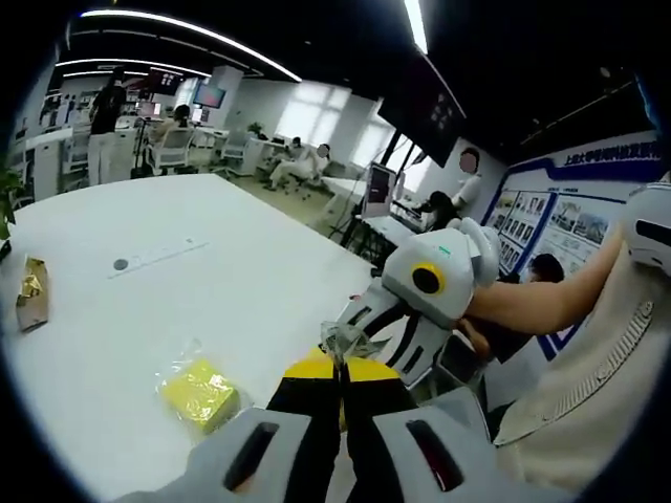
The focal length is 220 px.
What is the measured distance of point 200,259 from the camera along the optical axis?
1.530ft

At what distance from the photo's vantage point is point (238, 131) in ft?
10.452

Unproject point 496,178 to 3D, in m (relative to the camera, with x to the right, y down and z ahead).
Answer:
(3.183, -1.484, 3.524)

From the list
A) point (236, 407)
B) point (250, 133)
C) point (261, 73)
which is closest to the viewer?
point (236, 407)

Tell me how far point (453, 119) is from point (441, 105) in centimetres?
14.9

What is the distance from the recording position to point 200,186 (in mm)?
834

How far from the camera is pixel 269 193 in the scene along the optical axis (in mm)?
3595

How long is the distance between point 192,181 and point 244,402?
97.9cm

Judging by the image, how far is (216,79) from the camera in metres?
4.062

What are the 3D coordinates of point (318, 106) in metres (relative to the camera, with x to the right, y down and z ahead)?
(-0.530, -3.518, 4.541)

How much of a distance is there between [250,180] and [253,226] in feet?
11.860

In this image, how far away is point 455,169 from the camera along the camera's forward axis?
3975 millimetres

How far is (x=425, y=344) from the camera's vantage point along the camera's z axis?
0.162 metres

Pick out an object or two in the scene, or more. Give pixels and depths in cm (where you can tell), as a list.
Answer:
- white table (210, 283): 42.0 cm
- gold packet (33, 294)

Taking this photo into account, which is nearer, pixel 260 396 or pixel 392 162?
pixel 260 396

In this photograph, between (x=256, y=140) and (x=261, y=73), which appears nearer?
(x=256, y=140)

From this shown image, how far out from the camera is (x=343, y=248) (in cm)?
85.5

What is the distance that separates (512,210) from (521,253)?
107.4 centimetres
